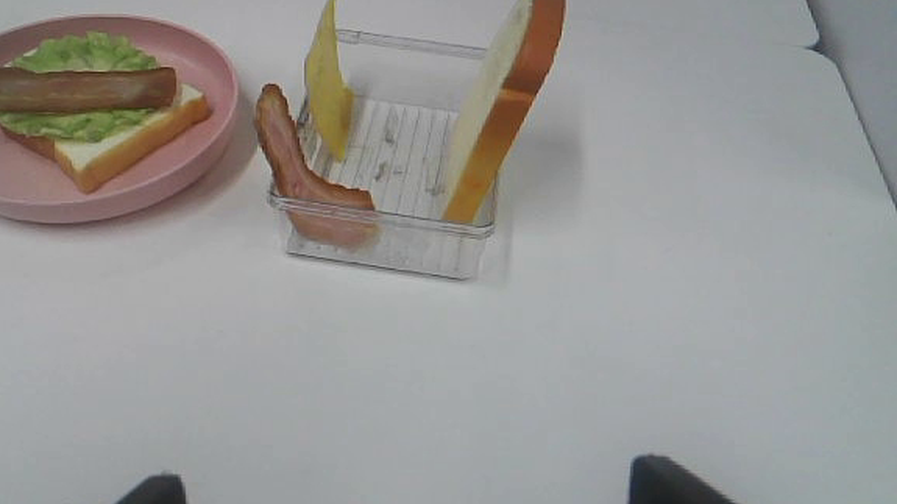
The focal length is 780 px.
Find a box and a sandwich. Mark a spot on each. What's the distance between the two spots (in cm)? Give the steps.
Box: pixel (409, 83), depth ≈ 57.8 cm
Sandwich: pixel (88, 102), depth ≈ 51.8 cm
Offset in the image plane ≈ 21.5 cm
Depth offset = 57.8 − 51.8 = 6.0 cm
Total distance = √(offset in the image plane² + depth offset²) = √(21.5² + 6.0²) = 22.3 cm
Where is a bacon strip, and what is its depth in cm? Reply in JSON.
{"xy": [8, 88], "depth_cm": 51.8}
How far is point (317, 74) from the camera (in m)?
0.51
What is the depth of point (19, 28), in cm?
56.7
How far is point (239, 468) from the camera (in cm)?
38.5
